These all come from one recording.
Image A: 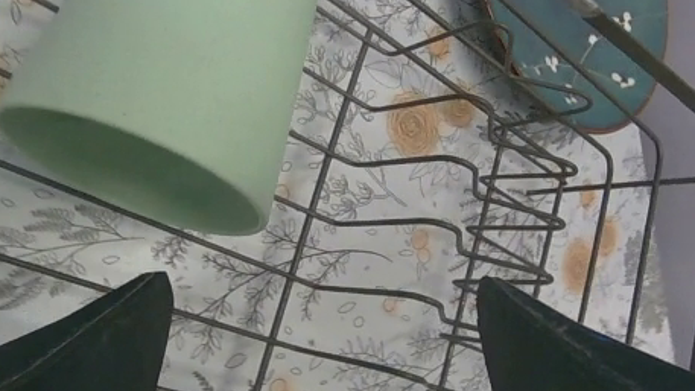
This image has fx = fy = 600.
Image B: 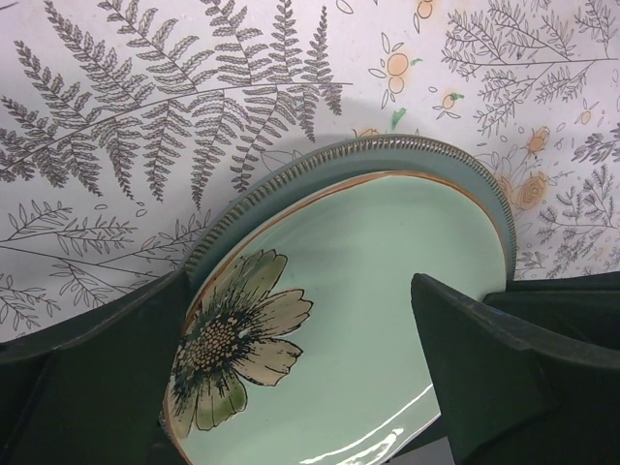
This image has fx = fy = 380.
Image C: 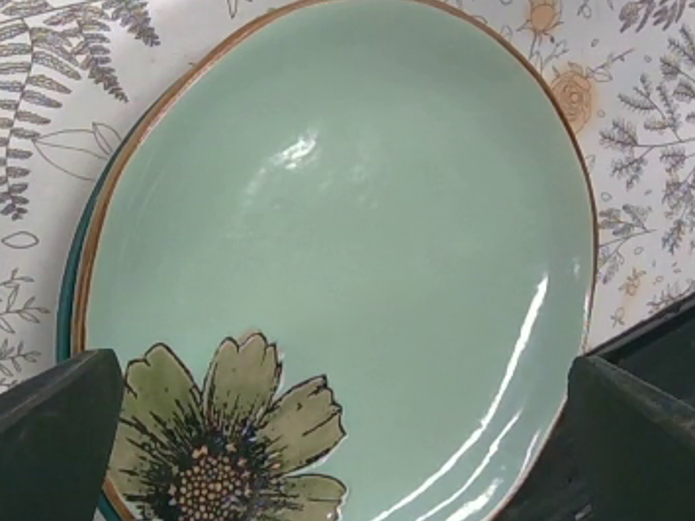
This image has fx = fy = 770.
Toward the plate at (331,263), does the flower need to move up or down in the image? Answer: Up
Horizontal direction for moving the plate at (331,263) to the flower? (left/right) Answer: Left
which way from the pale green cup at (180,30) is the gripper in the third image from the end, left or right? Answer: Right
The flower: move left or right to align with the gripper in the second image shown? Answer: Right
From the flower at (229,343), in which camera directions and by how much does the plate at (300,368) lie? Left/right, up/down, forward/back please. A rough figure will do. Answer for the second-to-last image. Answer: 3 cm to the right / 2 cm down / 3 cm forward
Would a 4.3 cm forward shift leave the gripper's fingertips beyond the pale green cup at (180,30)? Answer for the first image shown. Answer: No
